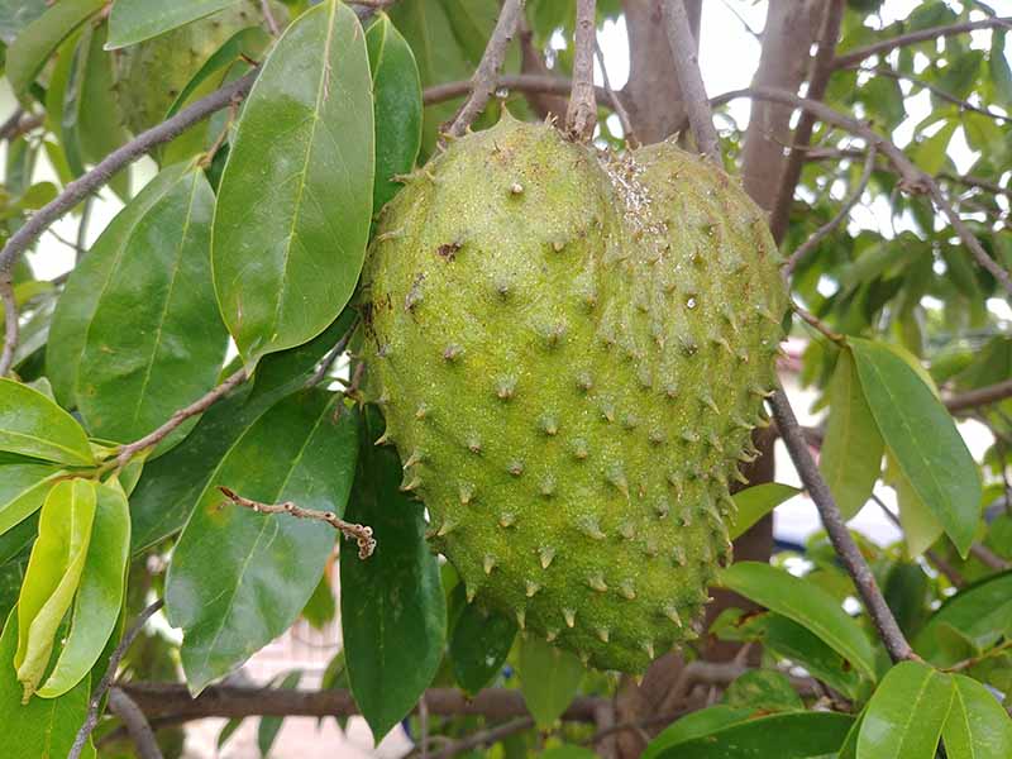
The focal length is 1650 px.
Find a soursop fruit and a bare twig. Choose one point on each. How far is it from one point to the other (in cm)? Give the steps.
Soursop fruit: pixel (573, 375), depth ≈ 57.7 cm
Bare twig: pixel (310, 514), depth ≈ 56.0 cm
Difference across the image ≈ 10.2 cm
Depth difference = 57.7 - 56.0 = 1.7 cm
Straight-line distance = sqrt(difference across the image^2 + depth difference^2) = sqrt(10.2^2 + 1.7^2) = 10.3 cm
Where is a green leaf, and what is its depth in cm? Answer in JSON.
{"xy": [388, 591], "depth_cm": 68.6}
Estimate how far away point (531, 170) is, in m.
0.589
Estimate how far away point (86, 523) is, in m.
0.530
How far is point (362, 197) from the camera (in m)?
0.578
